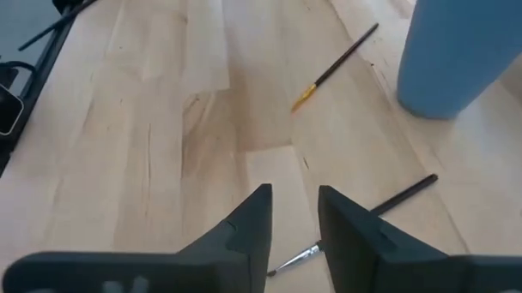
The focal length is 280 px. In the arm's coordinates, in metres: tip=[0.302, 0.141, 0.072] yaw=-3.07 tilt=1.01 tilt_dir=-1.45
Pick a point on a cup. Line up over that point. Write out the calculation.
Cup: at (464, 51)
Where the gripper would land: (298, 264)
Gap right in the picture ≈ 0.111 m
Gap up in the picture ≈ 0.108 m
Picture right, in the arm's axes = (cos(yaw), sin(yaw)) = (cos(-3.07), sin(-3.07)) = (-0.997, -0.072)
Picture up, in the arm's axes = (-sin(yaw), cos(yaw)) = (0.072, -0.997)
Move = gap right × picture right + gap up × picture up = 0.111 × (-0.997, -0.072) + 0.108 × (0.072, -0.997) = (-0.103, -0.116) m
New position = tip + move = (0.302, 0.141) + (-0.103, -0.116) = (0.199, 0.025) m
Length of the move = √((-0.103)² + (-0.116)²) = 0.155 m
Lined up already (within 0.02 m)? 0.155 ≥ 0.02, so no
